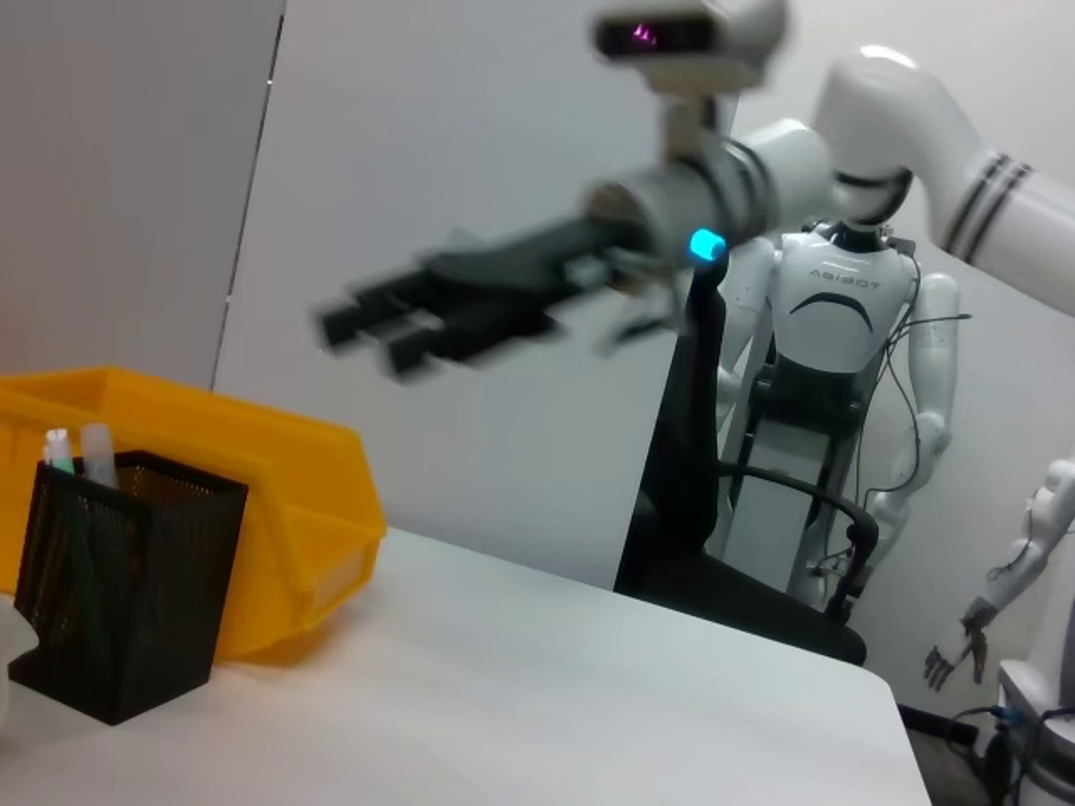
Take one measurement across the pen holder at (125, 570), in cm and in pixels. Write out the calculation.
Physical size ≈ 13.7 cm
Opposite edges: (94, 717), (147, 454)
Size in pixels = sqrt((147 - 94)^2 + (717 - 454)^2) = 268 px
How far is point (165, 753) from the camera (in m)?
0.467
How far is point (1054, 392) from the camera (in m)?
2.653
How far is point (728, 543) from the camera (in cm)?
268.4
